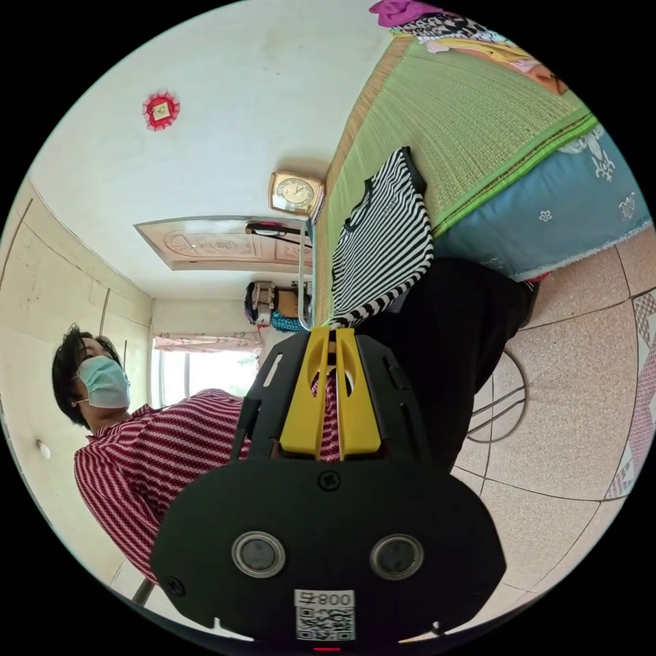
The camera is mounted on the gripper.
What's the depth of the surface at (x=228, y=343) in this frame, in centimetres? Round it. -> Approximately 368 centimetres.
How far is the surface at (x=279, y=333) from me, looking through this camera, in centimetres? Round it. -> Somewhere near 411 centimetres.
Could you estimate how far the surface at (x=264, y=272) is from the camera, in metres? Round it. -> It's 2.93 metres away.
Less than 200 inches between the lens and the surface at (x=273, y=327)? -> yes
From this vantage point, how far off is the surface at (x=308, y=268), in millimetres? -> Estimated at 3033 millimetres.
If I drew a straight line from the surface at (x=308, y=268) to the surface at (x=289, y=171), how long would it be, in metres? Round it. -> ~1.85 metres
